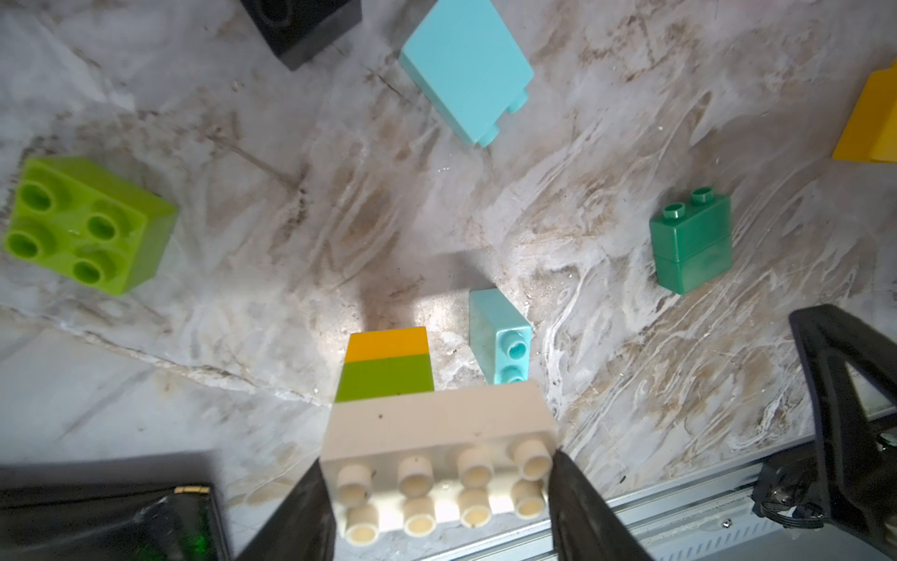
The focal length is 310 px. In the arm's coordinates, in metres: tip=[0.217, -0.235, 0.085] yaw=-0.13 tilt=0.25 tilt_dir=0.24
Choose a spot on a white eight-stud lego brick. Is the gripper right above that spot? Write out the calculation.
White eight-stud lego brick: pixel (432, 437)
Spot straight below the gripper: (443, 469)
Error right in the image: about -0.004 m
Error up in the image: about 0.018 m
Image right, in the arm's axes = (cos(yaw), sin(yaw)) = (cos(-0.13), sin(-0.13)) = (0.992, -0.130)
Image up, in the arm's axes = (-sin(yaw), cos(yaw)) = (0.130, 0.992)
Move = error right * image right + error up * image up = -0.004 * (0.992, -0.130) + 0.018 * (0.130, 0.992) = (-0.002, 0.018) m
Target = tip + move = (0.217, -0.235) + (-0.002, 0.018) = (0.215, -0.217) m
Length of the move = sqrt((-0.002)^2 + 0.018^2) = 0.018 m
Lined up (within 0.02 m)? 0.018 < 0.02, so yes
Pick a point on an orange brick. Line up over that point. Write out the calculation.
Orange brick: pixel (388, 344)
Spot straight below the gripper: (443, 469)
Error right in the image: about -0.013 m
Error up in the image: about 0.020 m
Image right, in the arm's axes = (cos(yaw), sin(yaw)) = (cos(-0.13), sin(-0.13)) = (0.992, -0.130)
Image up, in the arm's axes = (-sin(yaw), cos(yaw)) = (0.130, 0.992)
Move = error right * image right + error up * image up = -0.013 * (0.992, -0.130) + 0.020 * (0.130, 0.992) = (-0.010, 0.022) m
Target = tip + move = (0.217, -0.235) + (-0.010, 0.022) = (0.207, -0.213) m
Length of the move = sqrt((-0.010)^2 + 0.022^2) = 0.024 m
Lined up before moving (within 0.02 m)? 0.024 >= 0.02, so no
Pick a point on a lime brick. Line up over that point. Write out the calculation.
Lime brick: pixel (386, 379)
Spot straight below the gripper: (443, 469)
Error right in the image: about -0.014 m
Error up in the image: about 0.018 m
Image right, in the arm's axes = (cos(yaw), sin(yaw)) = (cos(-0.13), sin(-0.13)) = (0.992, -0.130)
Image up, in the arm's axes = (-sin(yaw), cos(yaw)) = (0.130, 0.992)
Move = error right * image right + error up * image up = -0.014 * (0.992, -0.130) + 0.018 * (0.130, 0.992) = (-0.012, 0.020) m
Target = tip + move = (0.217, -0.235) + (-0.012, 0.020) = (0.205, -0.215) m
Length of the move = sqrt((-0.012)^2 + 0.020^2) = 0.023 m
Lined up before moving (within 0.02 m)? 0.023 >= 0.02, so no
